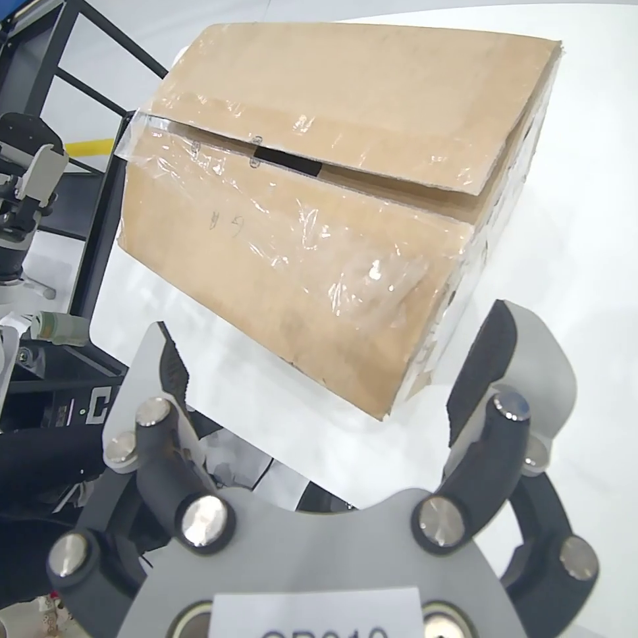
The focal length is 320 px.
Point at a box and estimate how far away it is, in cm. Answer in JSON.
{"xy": [335, 205], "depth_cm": 20.6}
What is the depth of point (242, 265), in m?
0.242
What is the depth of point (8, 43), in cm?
69.6
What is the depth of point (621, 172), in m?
0.284
